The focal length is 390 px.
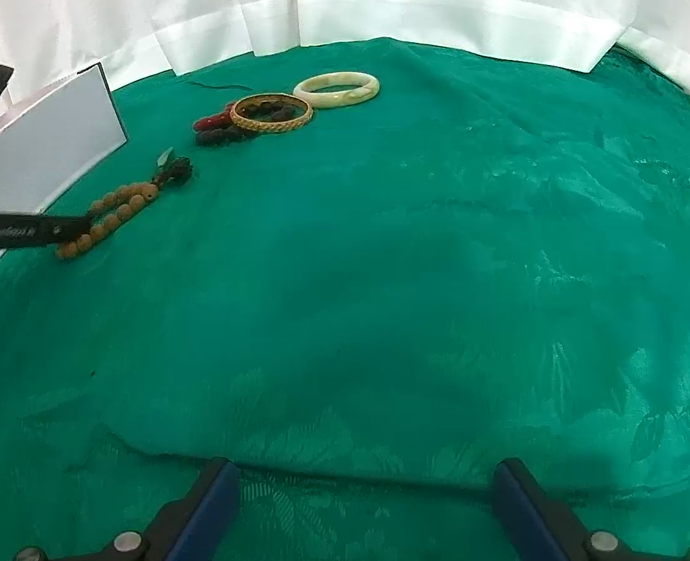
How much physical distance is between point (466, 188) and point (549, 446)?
14.1 centimetres

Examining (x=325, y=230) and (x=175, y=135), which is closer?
(x=325, y=230)

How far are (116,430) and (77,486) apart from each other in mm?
29

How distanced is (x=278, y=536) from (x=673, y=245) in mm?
240

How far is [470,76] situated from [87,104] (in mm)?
371

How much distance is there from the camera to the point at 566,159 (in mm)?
219

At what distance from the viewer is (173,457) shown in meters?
0.115

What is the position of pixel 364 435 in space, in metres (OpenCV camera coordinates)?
(0.006, 0.049, 0.115)

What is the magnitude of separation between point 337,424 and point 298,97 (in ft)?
0.913

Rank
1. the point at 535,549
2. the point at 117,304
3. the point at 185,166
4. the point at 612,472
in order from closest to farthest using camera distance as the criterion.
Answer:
1. the point at 535,549
2. the point at 612,472
3. the point at 117,304
4. the point at 185,166

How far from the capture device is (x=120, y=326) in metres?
0.162

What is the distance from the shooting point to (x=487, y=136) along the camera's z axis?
241 millimetres

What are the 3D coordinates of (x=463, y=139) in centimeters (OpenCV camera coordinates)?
(7.7, -9.7, 23.9)

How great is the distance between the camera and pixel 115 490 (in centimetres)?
10.7

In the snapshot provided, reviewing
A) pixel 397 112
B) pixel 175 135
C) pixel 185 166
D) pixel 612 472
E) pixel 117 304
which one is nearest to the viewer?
pixel 612 472

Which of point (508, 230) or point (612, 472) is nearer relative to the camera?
point (612, 472)

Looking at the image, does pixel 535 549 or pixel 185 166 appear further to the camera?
pixel 185 166

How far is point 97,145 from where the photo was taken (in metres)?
0.317

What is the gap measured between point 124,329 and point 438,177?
0.180 meters

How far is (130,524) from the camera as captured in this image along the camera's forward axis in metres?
0.098

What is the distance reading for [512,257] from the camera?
0.162 meters

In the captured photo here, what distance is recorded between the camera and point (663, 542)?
2.81 inches

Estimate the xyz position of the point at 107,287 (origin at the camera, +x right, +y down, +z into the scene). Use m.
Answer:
(-0.131, -0.002, 0.185)
